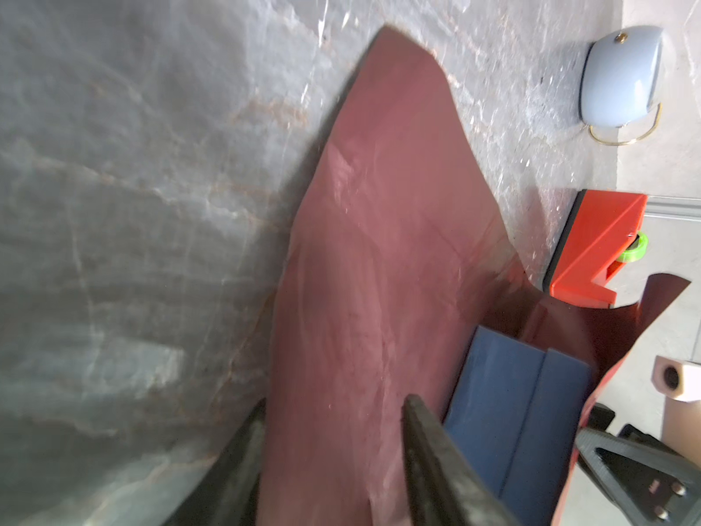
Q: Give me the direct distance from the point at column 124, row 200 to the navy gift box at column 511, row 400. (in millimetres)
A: 254
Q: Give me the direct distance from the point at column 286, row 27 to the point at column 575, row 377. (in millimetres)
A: 251
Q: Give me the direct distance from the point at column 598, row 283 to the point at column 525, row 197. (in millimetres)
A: 186
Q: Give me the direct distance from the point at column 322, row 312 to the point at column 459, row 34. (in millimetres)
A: 149
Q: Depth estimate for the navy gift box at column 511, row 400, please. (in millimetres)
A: 222
